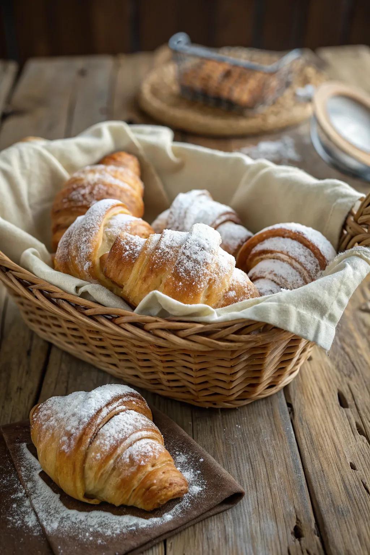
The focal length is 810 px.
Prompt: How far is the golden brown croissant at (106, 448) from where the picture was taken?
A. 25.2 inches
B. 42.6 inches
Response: A. 25.2 inches

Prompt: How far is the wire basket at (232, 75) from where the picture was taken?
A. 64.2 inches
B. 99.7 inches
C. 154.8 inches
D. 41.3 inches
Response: D. 41.3 inches

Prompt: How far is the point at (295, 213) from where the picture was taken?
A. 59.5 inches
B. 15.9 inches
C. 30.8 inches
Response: C. 30.8 inches

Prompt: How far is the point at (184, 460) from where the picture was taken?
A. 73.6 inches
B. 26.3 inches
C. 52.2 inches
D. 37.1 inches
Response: B. 26.3 inches

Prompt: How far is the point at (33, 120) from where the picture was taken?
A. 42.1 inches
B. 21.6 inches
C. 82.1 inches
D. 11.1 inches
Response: A. 42.1 inches

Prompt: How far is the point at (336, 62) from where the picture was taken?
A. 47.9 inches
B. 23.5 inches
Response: A. 47.9 inches

